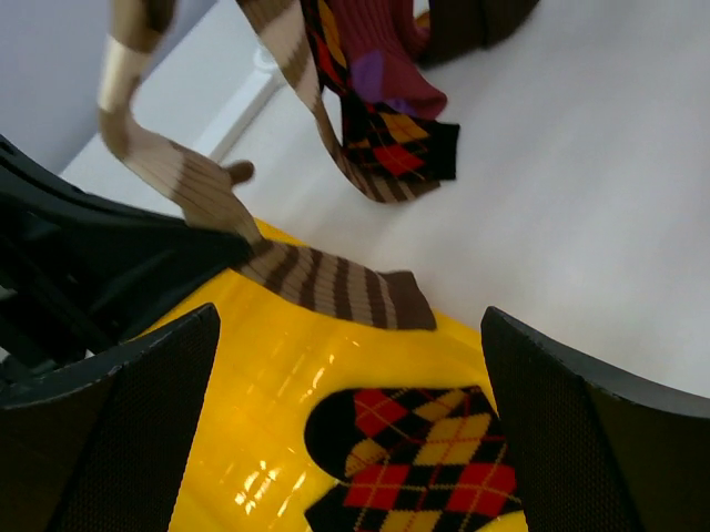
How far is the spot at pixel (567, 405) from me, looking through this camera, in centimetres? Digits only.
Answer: 9.0
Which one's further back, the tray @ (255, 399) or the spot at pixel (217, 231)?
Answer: tray @ (255, 399)
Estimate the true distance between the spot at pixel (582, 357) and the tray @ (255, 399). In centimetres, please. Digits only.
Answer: 32.7
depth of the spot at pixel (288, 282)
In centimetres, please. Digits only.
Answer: 25.3
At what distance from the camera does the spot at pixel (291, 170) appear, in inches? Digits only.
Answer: 18.9
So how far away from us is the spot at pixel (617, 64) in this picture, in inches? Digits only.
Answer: 16.2
